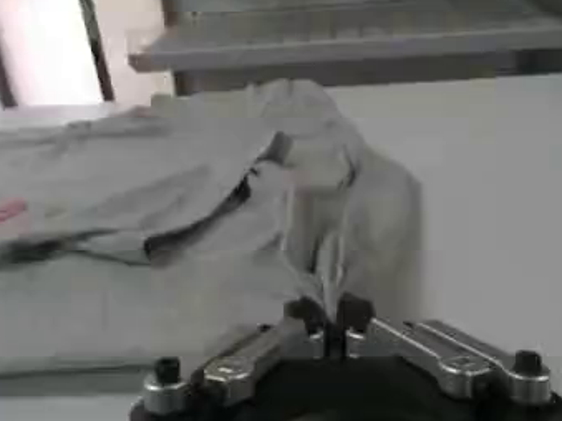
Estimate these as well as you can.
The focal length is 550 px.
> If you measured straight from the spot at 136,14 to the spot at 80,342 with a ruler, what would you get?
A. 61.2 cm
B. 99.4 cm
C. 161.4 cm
C.
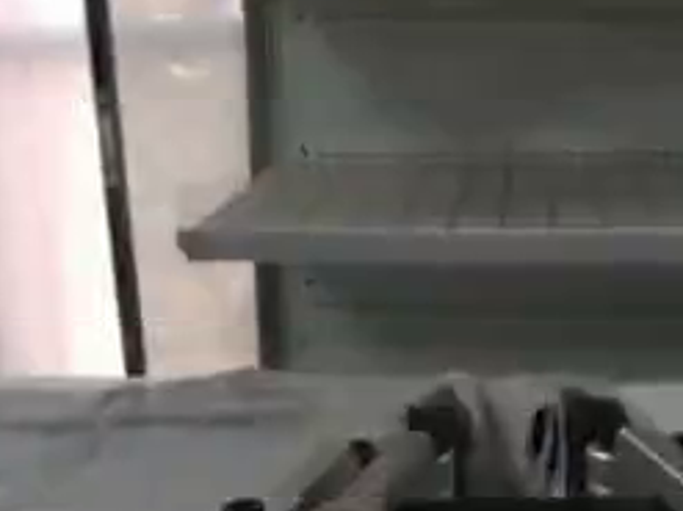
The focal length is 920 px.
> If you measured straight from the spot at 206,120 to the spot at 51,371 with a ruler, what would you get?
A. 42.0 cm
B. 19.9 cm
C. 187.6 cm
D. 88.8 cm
D.
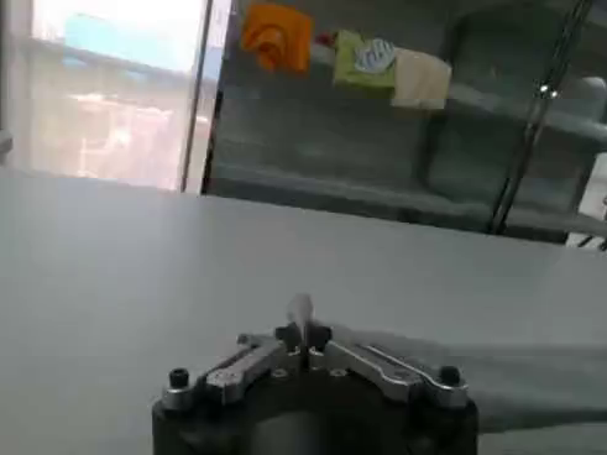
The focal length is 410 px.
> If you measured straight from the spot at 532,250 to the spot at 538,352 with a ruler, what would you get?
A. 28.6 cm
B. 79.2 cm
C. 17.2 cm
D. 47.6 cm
D.
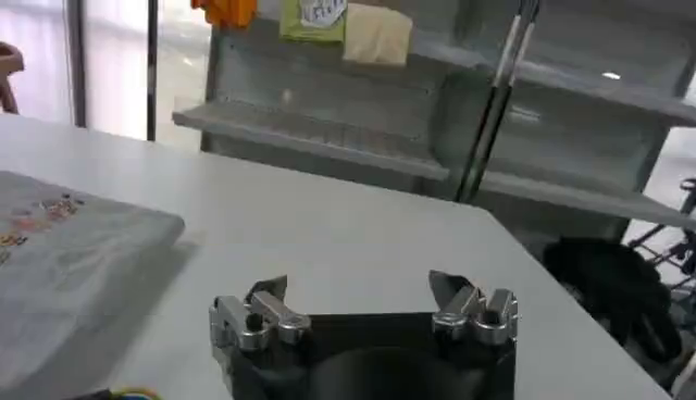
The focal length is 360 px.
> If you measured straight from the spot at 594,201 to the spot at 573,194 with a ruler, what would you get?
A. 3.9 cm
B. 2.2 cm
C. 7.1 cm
C.
